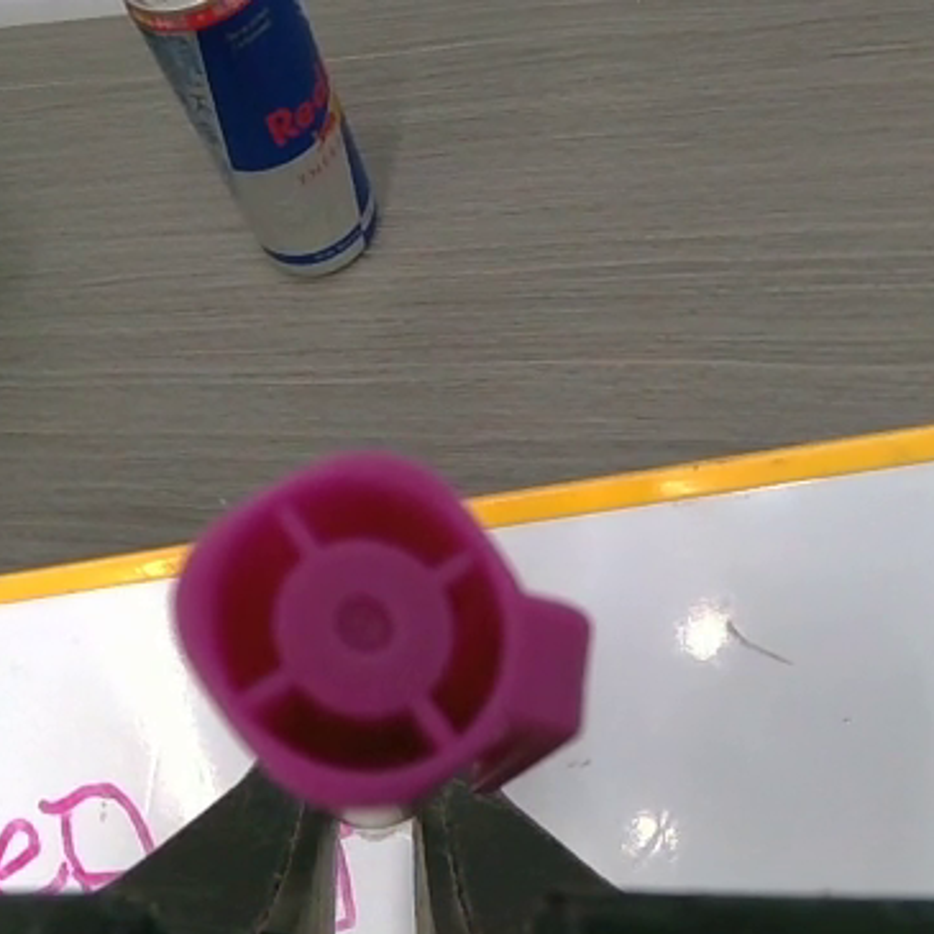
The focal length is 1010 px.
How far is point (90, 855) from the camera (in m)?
0.210
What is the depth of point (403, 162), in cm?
42.8
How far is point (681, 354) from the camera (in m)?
0.370
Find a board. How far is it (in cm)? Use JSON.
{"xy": [899, 664], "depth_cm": 17.0}
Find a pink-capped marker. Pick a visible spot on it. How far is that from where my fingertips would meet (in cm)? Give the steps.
Where the fingertips would meet: pixel (375, 734), depth ≈ 14.9 cm
Pink-capped marker: pixel (359, 628), depth ≈ 7.4 cm
Forward = object depth − fingertip depth = 7.4 − 14.9 = -7.5 cm
Right of the fingertips ≈ 0.0 cm
Down from the fingertips ≈ -1.7 cm
Distance = √(forward² + right² + down²) = √((-7.5)² + 0.0² + (-1.7)²) = 7.7 cm
